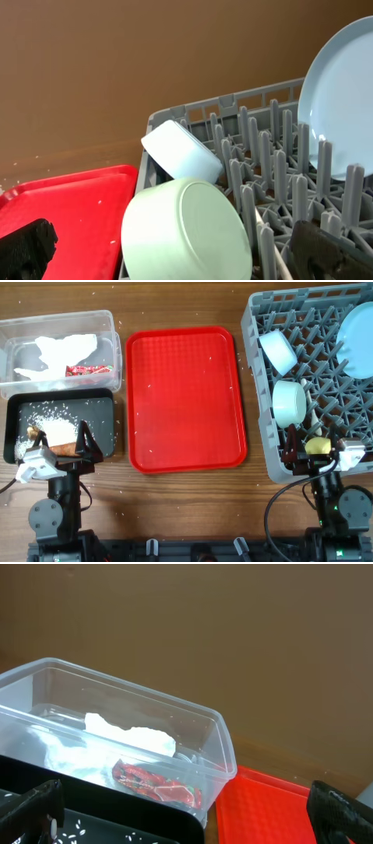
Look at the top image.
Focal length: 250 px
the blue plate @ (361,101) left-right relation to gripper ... right
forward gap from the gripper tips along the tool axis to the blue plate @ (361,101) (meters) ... 0.22
